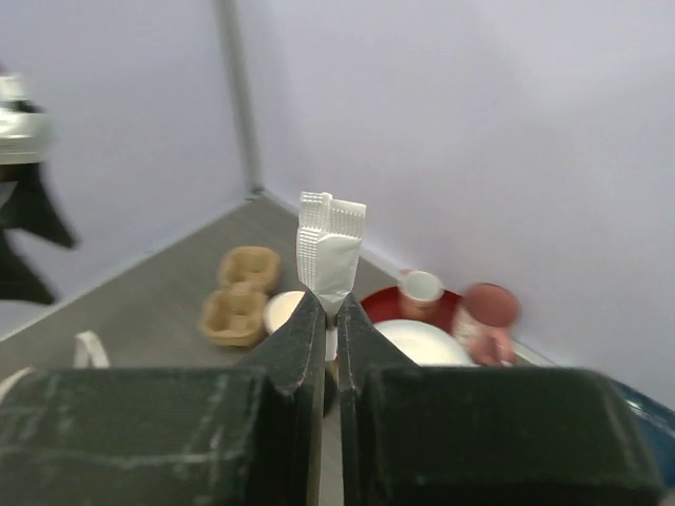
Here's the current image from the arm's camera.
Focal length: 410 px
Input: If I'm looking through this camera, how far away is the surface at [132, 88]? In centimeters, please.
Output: 75.7
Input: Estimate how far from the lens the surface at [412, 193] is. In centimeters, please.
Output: 74.1
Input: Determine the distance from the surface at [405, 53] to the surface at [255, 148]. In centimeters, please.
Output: 51.0
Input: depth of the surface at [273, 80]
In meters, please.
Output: 0.850
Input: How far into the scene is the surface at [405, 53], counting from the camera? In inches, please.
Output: 24.1
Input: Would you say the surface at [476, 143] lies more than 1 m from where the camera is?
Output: Nope.
